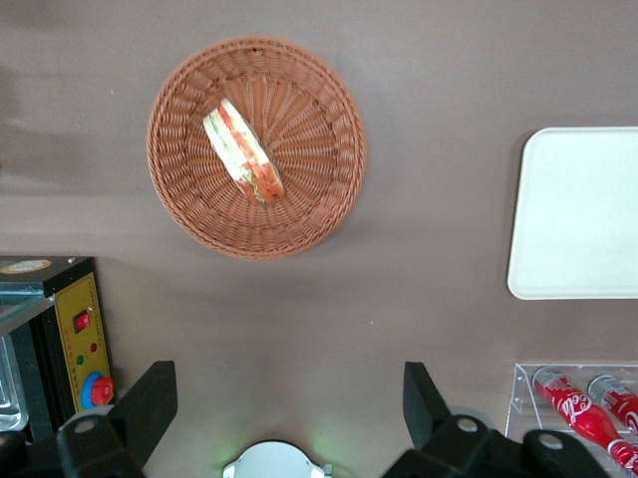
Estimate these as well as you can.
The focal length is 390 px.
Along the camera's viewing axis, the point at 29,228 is 60.6 centimeters out.
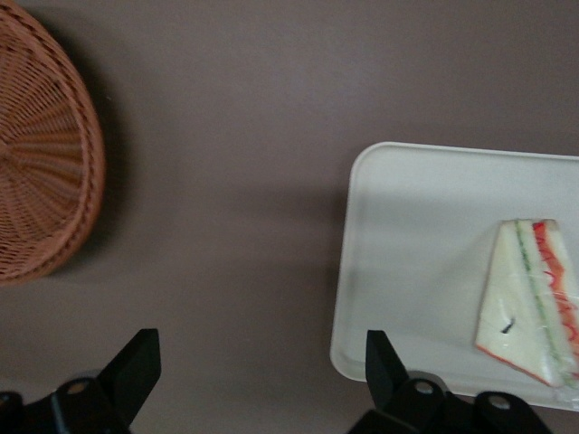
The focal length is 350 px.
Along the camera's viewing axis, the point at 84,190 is 33.6 centimeters out.
